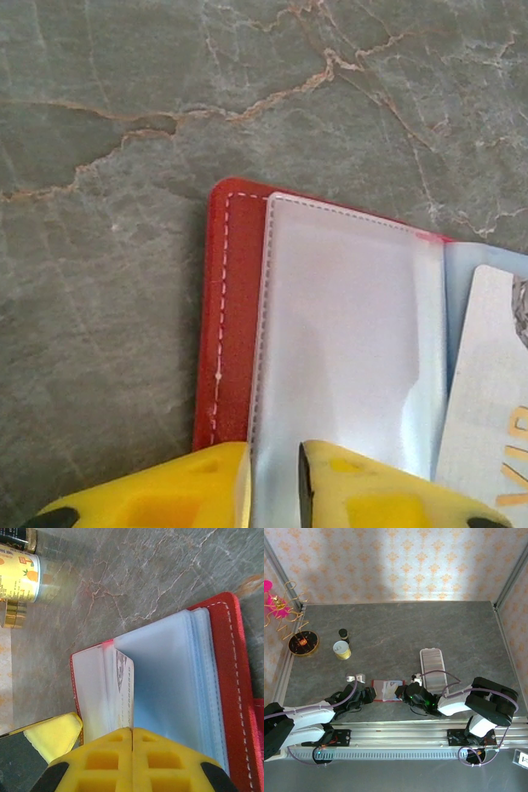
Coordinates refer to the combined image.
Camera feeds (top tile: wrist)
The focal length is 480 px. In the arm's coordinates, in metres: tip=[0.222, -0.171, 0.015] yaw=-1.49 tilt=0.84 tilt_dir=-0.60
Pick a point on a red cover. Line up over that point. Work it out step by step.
Red cover: at (225, 315)
Where the gripper would land: (265, 467)
Offset right in the image ≈ -0.009 m
Offset up in the image ≈ 0.030 m
Image right, in the arm's axes = (cos(yaw), sin(yaw)) = (cos(-1.49), sin(-1.49)) = (0.081, -0.997)
Image up, in the arm's axes = (-sin(yaw), cos(yaw)) = (0.997, 0.081)
Move = offset right * image right + offset up * image up = -0.009 * (0.081, -0.997) + 0.030 * (0.997, 0.081) = (0.029, 0.011) m
Goal = tip + move = (0.222, -0.171) + (0.029, 0.011) = (0.251, -0.160) m
Length of the move = sqrt(0.029^2 + 0.011^2) = 0.031 m
Lined up before the move (within 0.02 m)? 0.031 >= 0.02, so no
